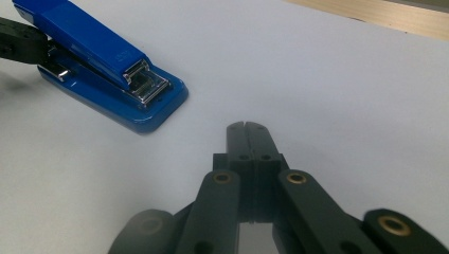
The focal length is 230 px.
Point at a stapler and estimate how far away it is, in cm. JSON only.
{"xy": [91, 62], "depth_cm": 15.2}
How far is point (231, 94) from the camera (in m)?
0.17
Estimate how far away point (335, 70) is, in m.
0.18
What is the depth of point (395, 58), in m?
0.19
